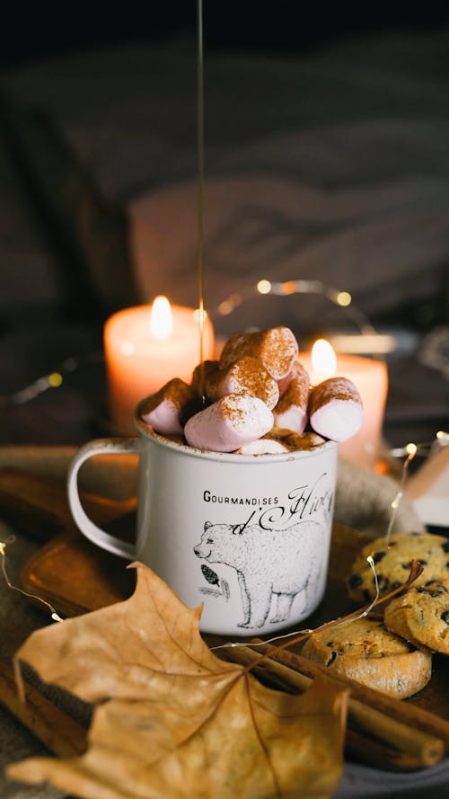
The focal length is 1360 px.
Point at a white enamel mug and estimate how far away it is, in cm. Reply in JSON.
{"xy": [227, 528], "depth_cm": 55.9}
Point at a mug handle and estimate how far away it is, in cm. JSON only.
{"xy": [75, 496], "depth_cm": 60.7}
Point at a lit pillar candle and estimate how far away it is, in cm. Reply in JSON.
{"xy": [149, 353], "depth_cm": 82.9}
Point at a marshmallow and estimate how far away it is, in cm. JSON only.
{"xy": [229, 423], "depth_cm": 53.1}
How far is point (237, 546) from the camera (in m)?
0.56
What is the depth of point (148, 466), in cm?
57.5
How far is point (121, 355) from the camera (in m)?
0.83
